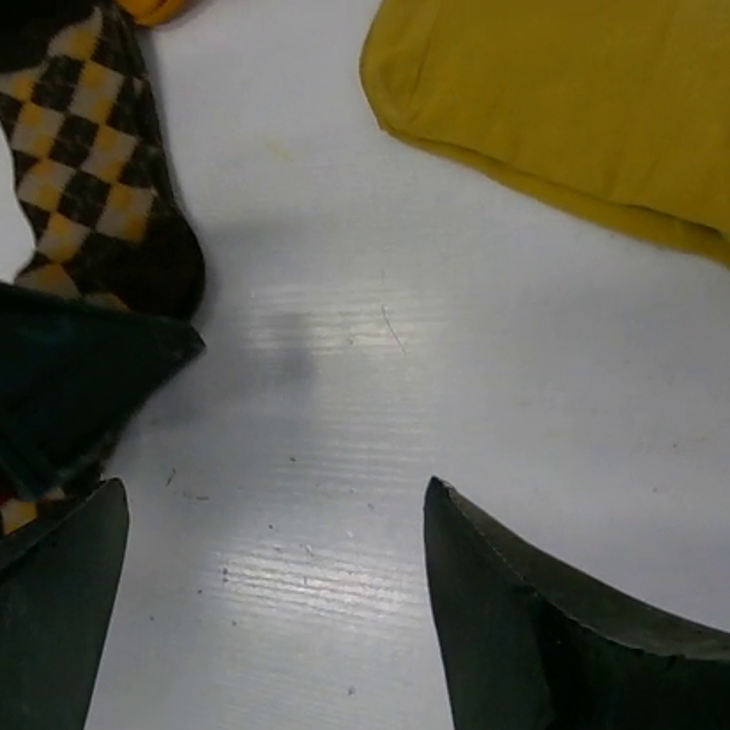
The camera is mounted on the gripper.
how far is the mustard-yellow sock at (637,117) in front of gripper along the direction its pointing
[inches] Roughly is fine. Return JSON. Answer: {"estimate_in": 6}
Should the hand be moved left or right to match up with the mustard-yellow sock at (637,117)? Return JSON. Answer: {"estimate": "right"}
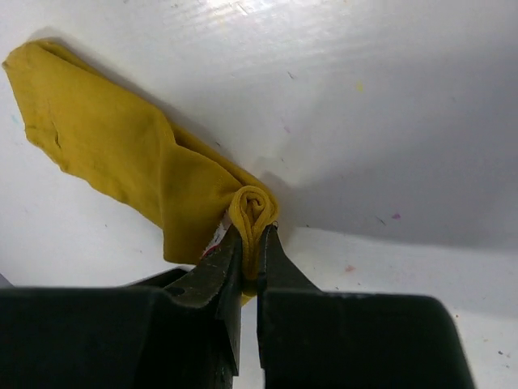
Should the hand be moved left or right to match up with the mustard-yellow sock at (113,146)? Return JSON. Answer: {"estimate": "left"}
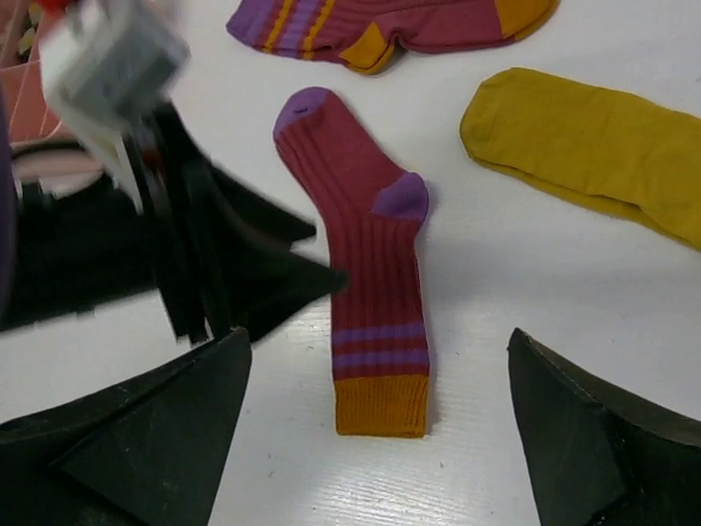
Should the hand be moved left or right to match up with the mustard-yellow sock at (613,156)? Return JSON. Answer: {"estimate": "right"}
